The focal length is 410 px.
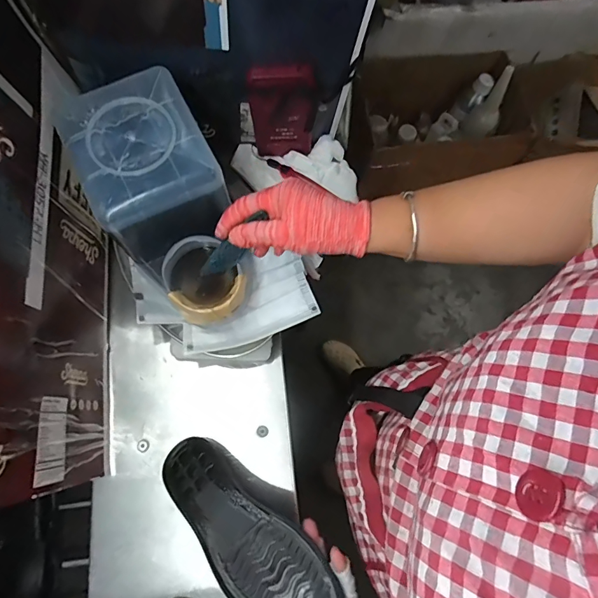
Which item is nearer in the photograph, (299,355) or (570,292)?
(570,292)

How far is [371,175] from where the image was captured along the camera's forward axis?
108.6 cm

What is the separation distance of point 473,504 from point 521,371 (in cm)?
7.7

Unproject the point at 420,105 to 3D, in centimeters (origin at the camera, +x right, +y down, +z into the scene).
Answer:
(39.6, -63.1, 135.0)

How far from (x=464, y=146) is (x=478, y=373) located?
97.9 cm

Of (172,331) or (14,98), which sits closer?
(14,98)

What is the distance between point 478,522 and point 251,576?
0.926 ft

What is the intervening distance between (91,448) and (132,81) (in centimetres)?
40.8

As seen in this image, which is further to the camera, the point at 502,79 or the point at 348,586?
the point at 502,79

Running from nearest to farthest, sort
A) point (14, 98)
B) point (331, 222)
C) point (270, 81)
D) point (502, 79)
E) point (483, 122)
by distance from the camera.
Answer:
point (331, 222)
point (14, 98)
point (270, 81)
point (502, 79)
point (483, 122)

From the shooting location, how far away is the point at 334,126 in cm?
58.8

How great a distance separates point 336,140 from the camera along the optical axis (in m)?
0.61

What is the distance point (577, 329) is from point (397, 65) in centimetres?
119.5

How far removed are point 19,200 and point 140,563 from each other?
415 millimetres

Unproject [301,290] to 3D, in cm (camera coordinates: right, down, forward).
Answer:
(0.4, -1.1, 51.6)

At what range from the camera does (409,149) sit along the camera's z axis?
1.06 meters

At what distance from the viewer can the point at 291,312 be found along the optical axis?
0.51 m

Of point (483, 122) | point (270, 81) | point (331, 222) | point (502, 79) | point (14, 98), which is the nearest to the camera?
point (331, 222)

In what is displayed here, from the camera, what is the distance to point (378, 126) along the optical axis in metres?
1.23

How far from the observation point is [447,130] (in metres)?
1.25

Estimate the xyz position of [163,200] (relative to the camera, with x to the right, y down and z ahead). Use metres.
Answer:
(-0.136, -0.099, 0.412)

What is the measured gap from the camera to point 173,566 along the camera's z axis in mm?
476

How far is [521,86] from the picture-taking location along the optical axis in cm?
119.8
